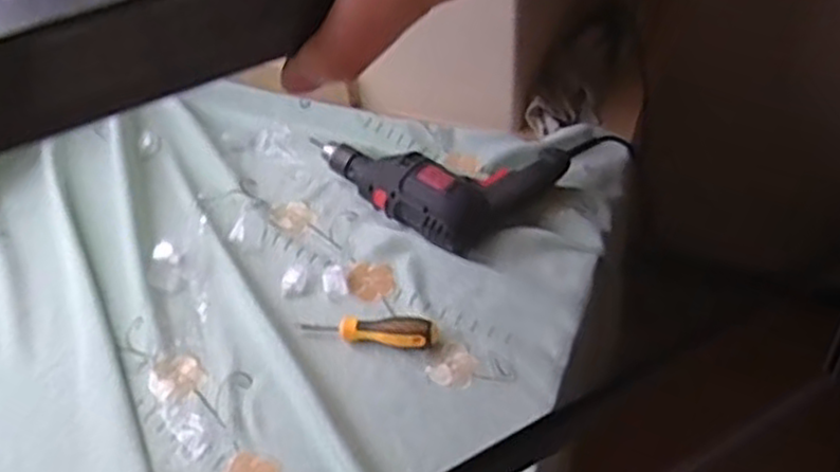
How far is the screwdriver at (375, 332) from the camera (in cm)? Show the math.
Edge pixels: (300, 329), (435, 329)
Actual span across the line of sight ~ 14.9 cm
Apparent span = 435 - 300 = 135 px
Focal length ~ 770 px
Distance from the camera = focal length * actual span / apparent span = 770 * 14.9 / 135 = 85.0 cm
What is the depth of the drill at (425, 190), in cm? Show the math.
Edge pixels: (321, 156), (569, 165)
Actual span across the line of sight ~ 32.2 cm
Apparent span = sqrt((569 - 321)**2 + (165 - 156)**2) = 248 px
Distance from the camera = focal length * actual span / apparent span = 770 * 32.2 / 248 = 100.0 cm
